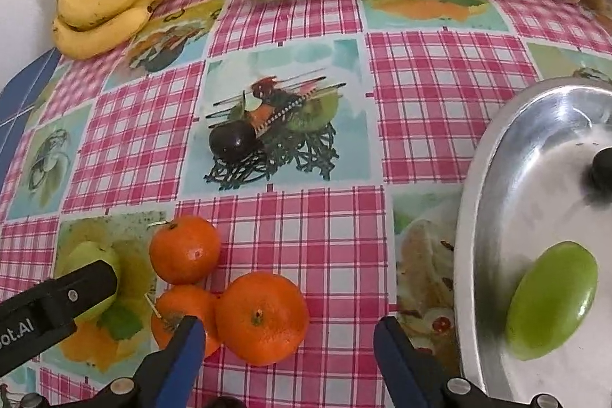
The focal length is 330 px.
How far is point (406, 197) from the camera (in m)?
0.154
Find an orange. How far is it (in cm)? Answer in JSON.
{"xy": [262, 313], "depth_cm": 12.2}
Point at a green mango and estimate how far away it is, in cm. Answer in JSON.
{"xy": [555, 291], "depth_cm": 9.5}
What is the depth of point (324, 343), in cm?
14.5
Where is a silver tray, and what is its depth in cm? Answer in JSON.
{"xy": [529, 197], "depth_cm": 13.4}
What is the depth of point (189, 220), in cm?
15.5
